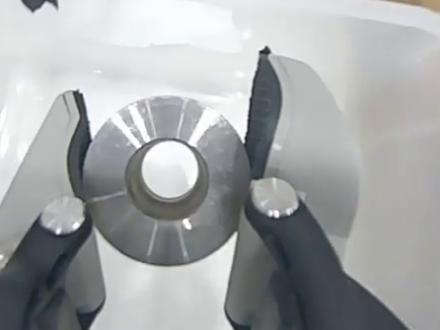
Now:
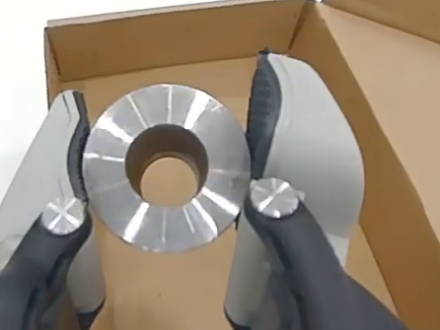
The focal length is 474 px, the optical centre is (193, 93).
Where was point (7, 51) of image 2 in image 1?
out of view
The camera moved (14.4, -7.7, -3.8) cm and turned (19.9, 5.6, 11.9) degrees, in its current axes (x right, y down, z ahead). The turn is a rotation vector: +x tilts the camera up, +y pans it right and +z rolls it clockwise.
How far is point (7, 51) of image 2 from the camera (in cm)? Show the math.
In image 1: out of view, so can't triangulate
Depth ≈ 40.8 cm
